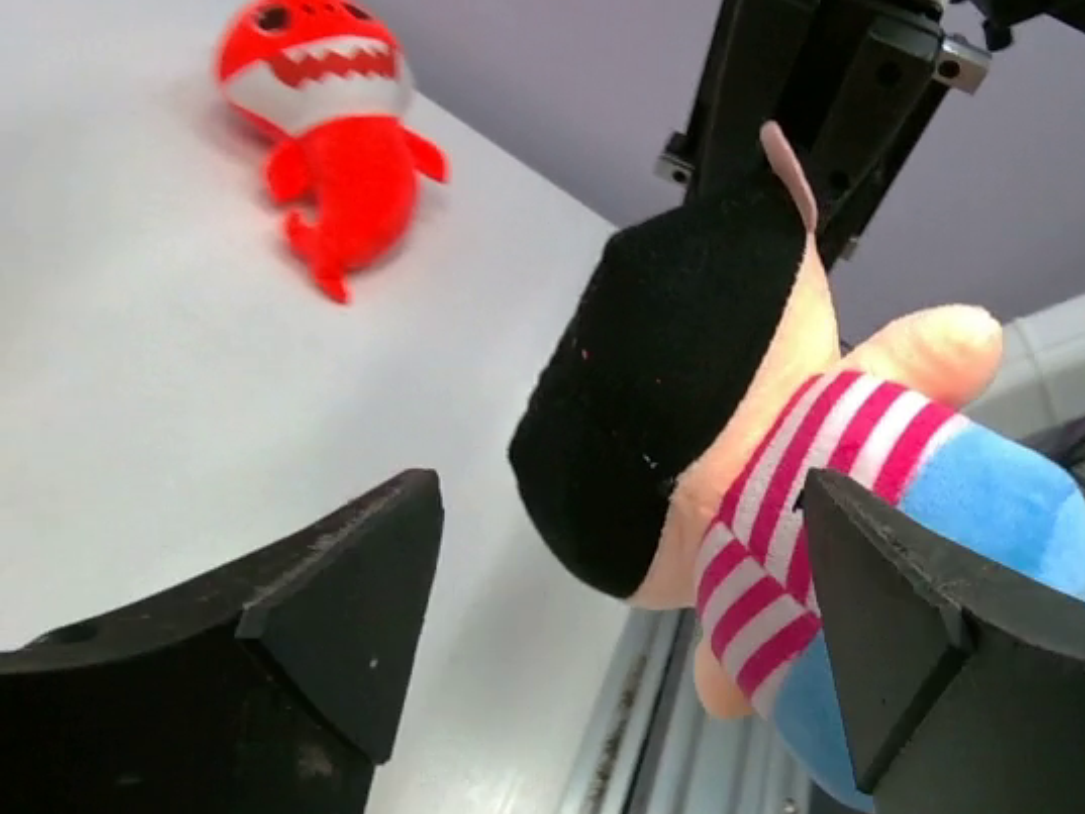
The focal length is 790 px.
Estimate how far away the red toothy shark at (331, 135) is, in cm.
52.7
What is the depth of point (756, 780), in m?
0.419
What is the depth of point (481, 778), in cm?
34.6
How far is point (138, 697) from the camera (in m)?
0.070
